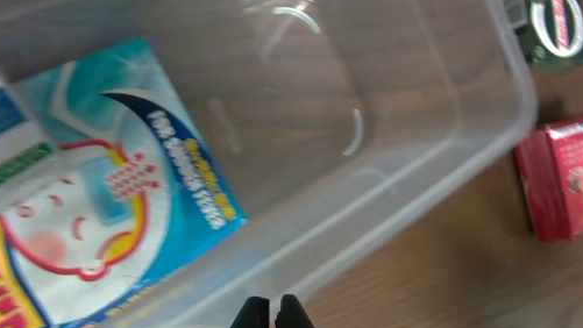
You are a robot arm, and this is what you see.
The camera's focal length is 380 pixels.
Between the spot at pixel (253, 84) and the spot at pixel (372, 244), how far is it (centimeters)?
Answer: Roughly 12.7 cm.
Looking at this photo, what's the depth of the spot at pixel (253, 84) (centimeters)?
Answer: Roughly 22.5 cm.
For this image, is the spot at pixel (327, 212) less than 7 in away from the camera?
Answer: No.
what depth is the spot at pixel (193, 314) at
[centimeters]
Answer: Roughly 19.6 cm.
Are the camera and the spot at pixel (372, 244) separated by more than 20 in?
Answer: No.
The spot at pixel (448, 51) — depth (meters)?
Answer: Roughly 0.294 m.
